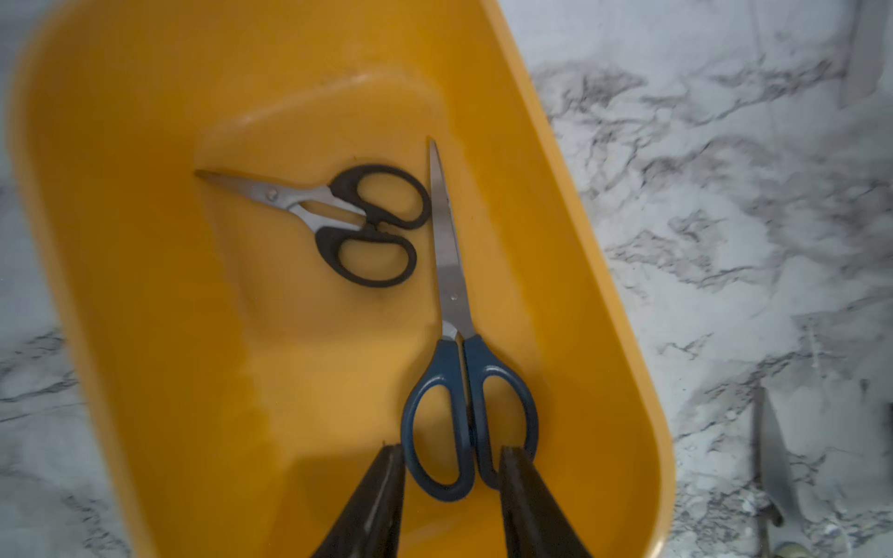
The scissors at (x=460, y=345): still ahead of the fingertips after they advance 0.17 meters in the direction they face? True or false?
false

